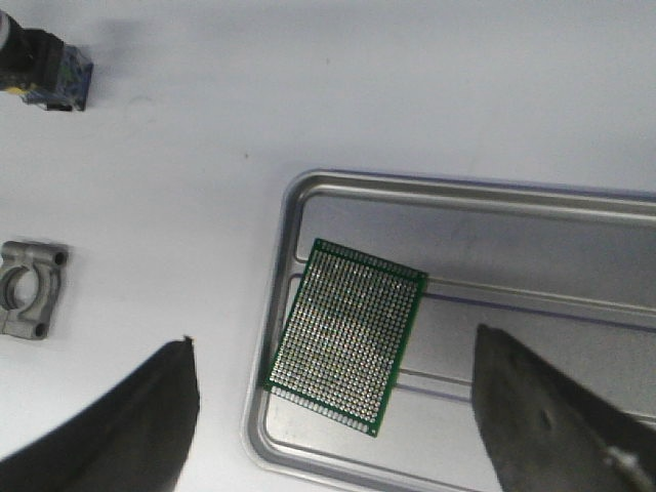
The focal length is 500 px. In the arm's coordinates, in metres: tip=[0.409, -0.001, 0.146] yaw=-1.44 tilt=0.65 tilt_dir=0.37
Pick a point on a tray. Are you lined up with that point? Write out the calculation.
Tray: pixel (551, 267)
Where the gripper would land if lowered vertically: (388, 373)
Error right in the picture ≈ 0.078 m
Error up in the picture ≈ 0.046 m
Picture right, in the arm's axes = (cos(yaw), sin(yaw)) = (cos(-1.44), sin(-1.44)) = (0.130, -0.991)
Picture up, in the arm's axes = (-sin(yaw), cos(yaw)) = (0.991, 0.130)
Move = error right × picture right + error up × picture up = 0.078 × (0.130, -0.991) + 0.046 × (0.991, 0.130) = (0.056, -0.071) m
Goal = tip + move = (0.409, -0.001) + (0.056, -0.071) = (0.465, -0.072) m
Length of the move = √(0.056² + (-0.071)²) = 0.090 m
Lined up (within 0.02 m)? 0.090 ≥ 0.02, so no
